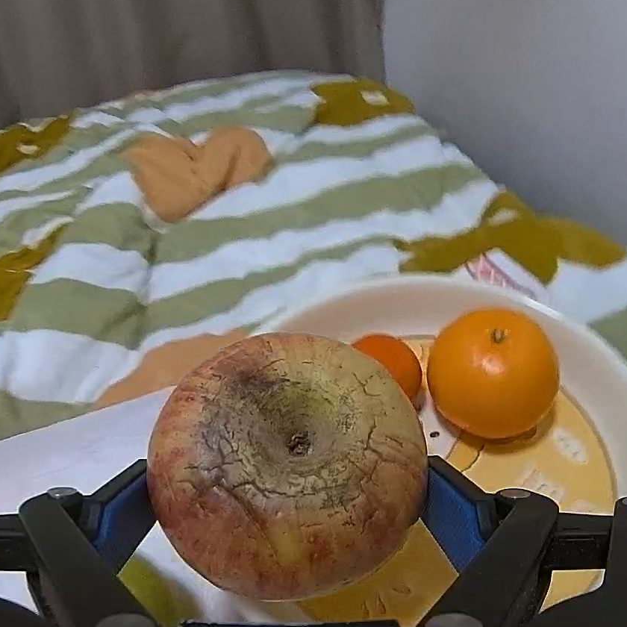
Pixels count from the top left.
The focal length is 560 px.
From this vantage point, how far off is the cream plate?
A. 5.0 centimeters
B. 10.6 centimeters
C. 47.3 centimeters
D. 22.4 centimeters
D
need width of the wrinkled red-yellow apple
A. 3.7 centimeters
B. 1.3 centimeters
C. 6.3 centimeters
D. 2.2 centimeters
C
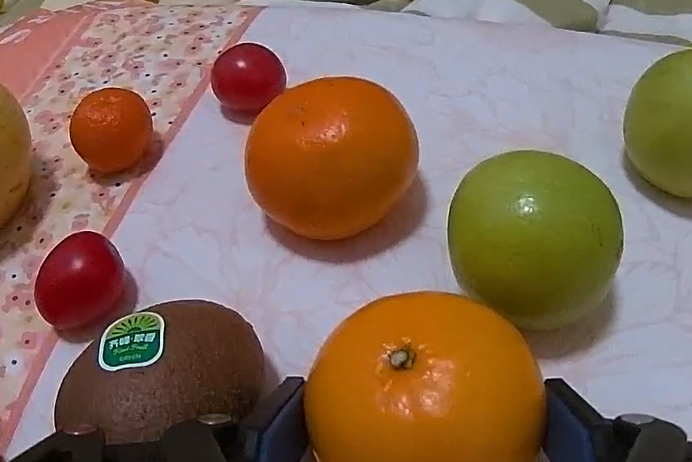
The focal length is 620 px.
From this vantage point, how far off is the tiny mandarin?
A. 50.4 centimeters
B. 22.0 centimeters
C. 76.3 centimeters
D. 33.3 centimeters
B
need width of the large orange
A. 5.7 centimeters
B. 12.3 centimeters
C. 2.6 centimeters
A
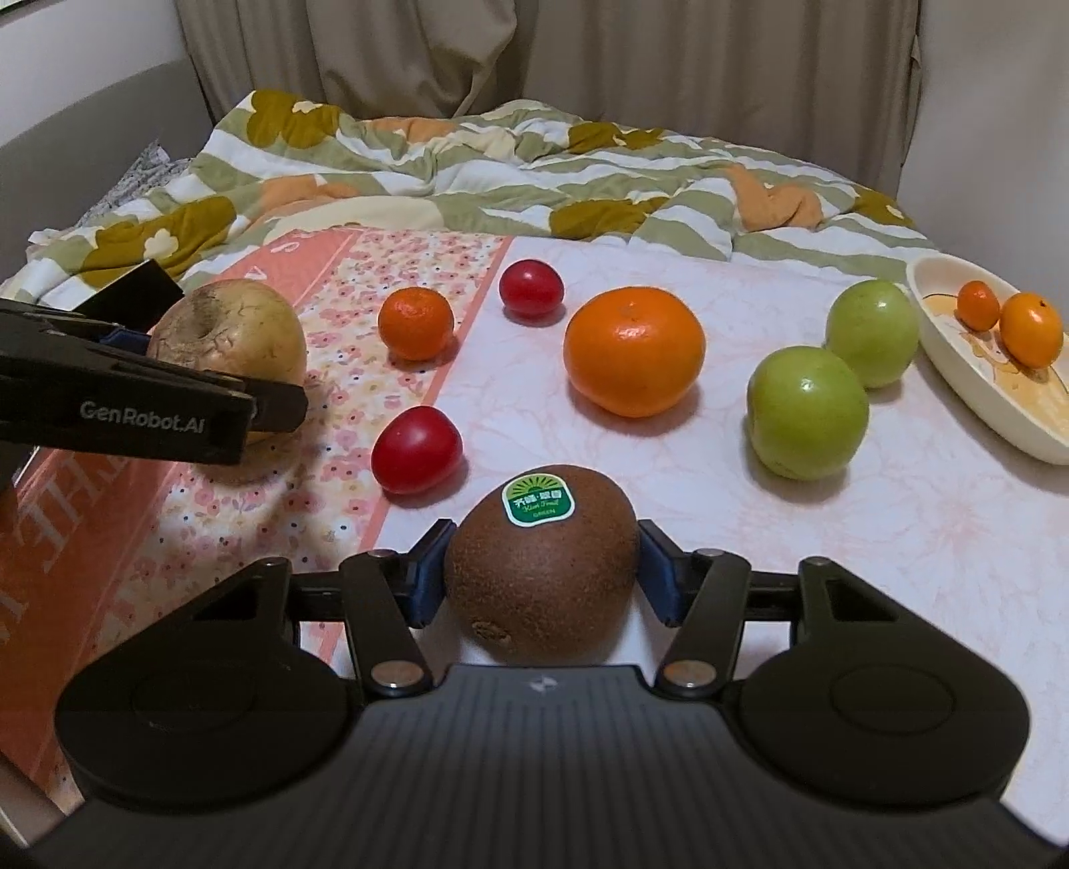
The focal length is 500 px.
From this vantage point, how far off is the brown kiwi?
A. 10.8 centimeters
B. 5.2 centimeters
A
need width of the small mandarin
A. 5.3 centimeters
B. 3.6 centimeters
B
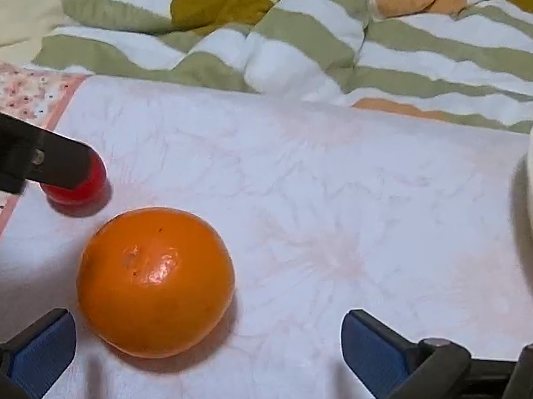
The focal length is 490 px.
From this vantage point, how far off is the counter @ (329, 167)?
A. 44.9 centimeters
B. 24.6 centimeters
B
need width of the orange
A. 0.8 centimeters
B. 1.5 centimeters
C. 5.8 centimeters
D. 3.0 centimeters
C
